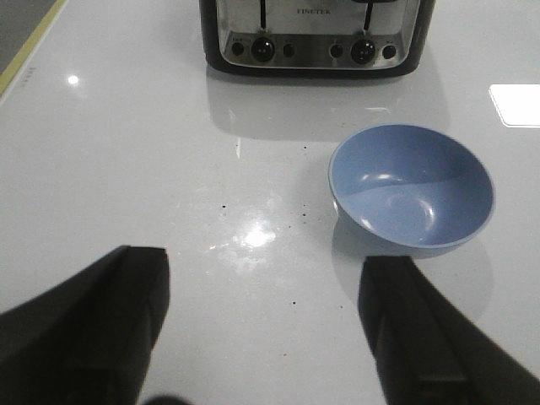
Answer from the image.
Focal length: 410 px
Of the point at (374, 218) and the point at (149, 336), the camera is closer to the point at (149, 336).
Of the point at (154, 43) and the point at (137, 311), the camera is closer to the point at (137, 311).
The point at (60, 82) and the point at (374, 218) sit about 42.0 centimetres from each other.
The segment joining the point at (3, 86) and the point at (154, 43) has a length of 19.9 centimetres.
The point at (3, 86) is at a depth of 53.4 centimetres.
